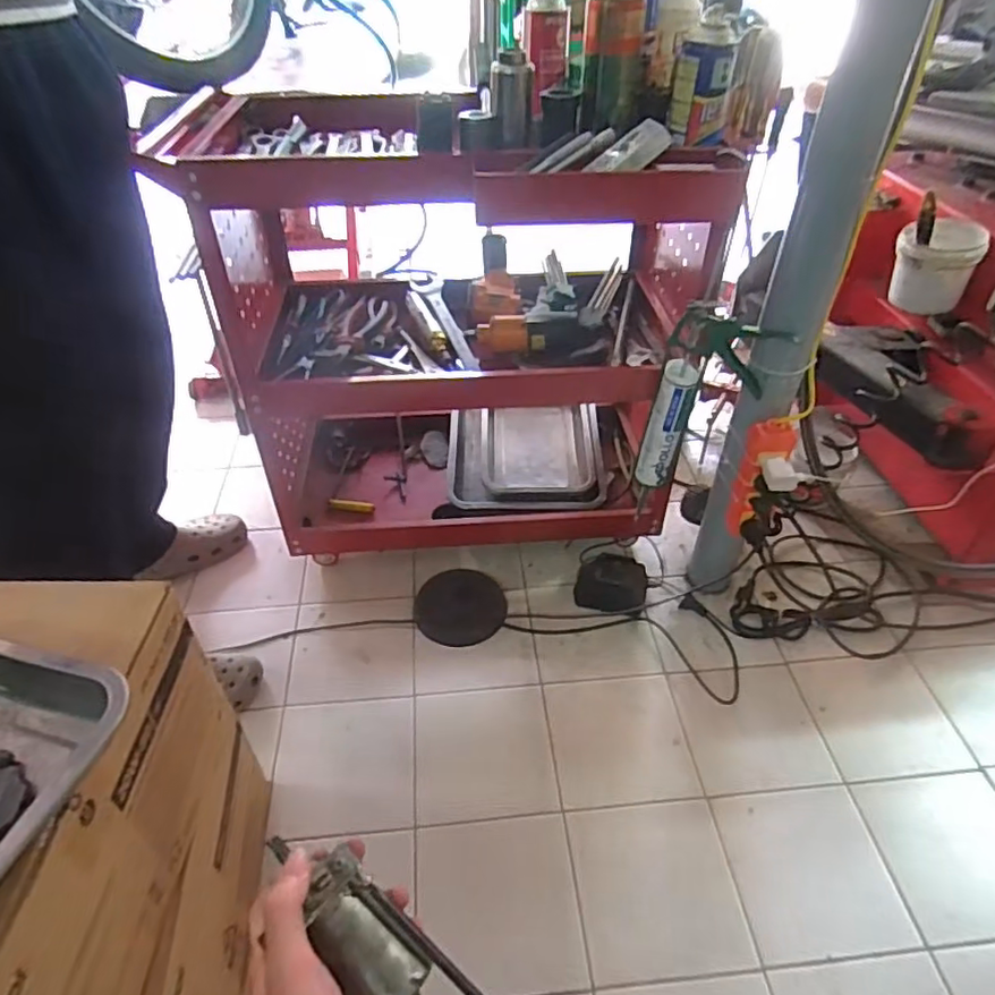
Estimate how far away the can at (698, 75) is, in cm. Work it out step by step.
Endpoints: (717, 4), (692, 146)
Real size ≈ 16.2 cm
Apparent size = √((717 - 692)² + (146 - 4)²) = 144 px
Focal length ≈ 670 px
Depth = focal length · real size / apparent size = 670 · 16.2 / 144 = 75.4 cm
